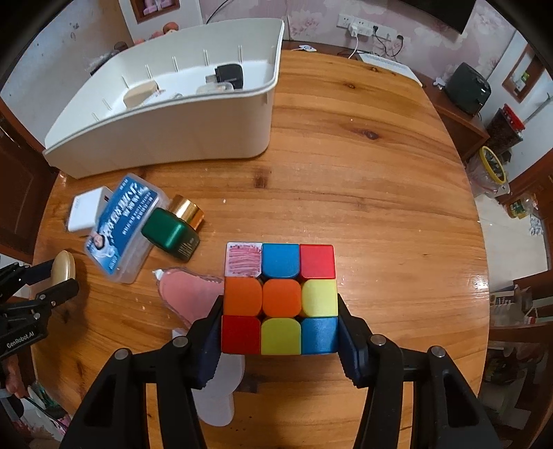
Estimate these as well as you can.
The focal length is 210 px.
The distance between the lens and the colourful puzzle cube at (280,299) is 9.9 centimeters.
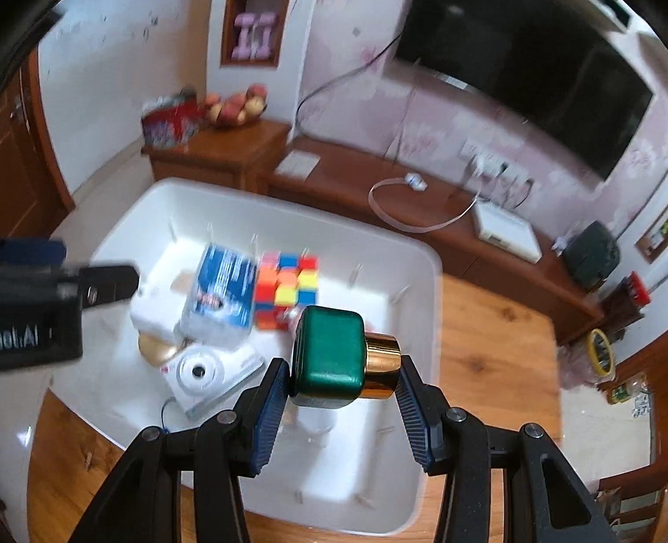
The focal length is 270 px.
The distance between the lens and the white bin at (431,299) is 21.7 centimeters.
